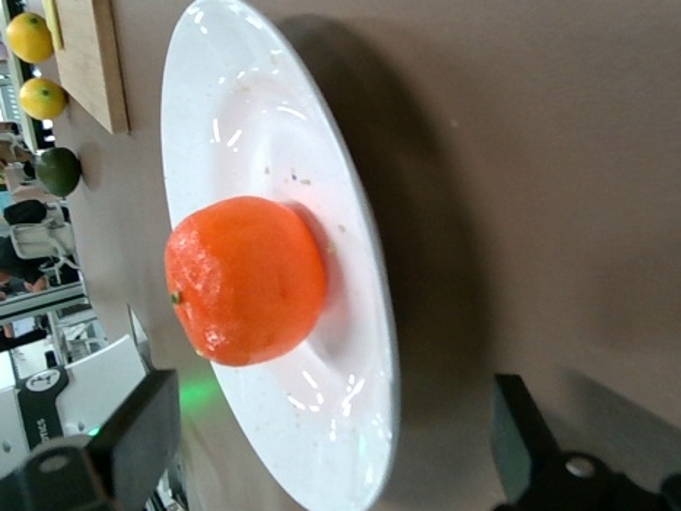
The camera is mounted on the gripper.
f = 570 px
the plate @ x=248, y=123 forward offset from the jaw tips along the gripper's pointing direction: 11.4 centimeters
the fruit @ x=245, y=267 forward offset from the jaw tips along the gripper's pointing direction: 5.8 centimeters
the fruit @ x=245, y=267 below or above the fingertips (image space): Above
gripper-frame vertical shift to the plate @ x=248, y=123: 7.6 centimeters up
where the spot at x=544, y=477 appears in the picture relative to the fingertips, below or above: Below
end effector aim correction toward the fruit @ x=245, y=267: 3.9 centimeters to the left, 2.1 centimeters up
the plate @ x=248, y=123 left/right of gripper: Left
